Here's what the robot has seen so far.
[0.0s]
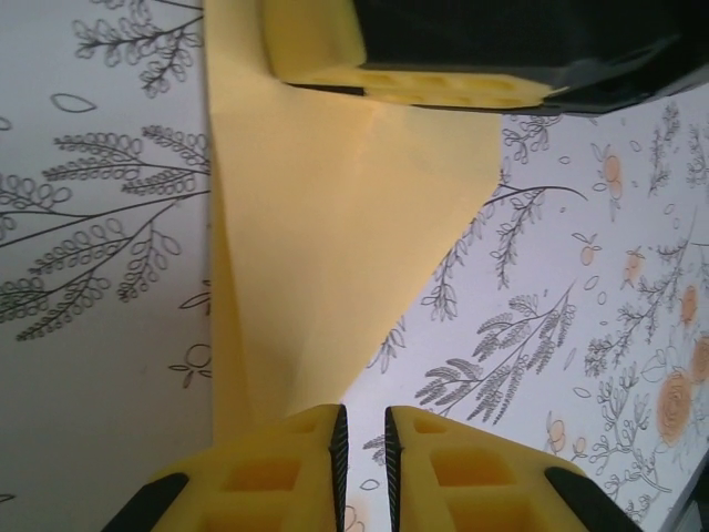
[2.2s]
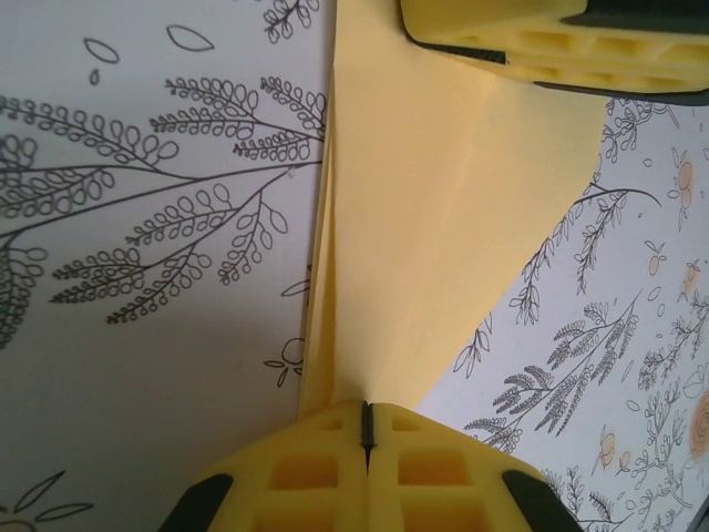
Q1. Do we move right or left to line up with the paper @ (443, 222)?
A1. right

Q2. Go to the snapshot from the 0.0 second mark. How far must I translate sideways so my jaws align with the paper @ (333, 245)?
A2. 0.009 m to the left

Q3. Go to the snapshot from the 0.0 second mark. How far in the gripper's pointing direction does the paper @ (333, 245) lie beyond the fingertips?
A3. approximately 0.038 m

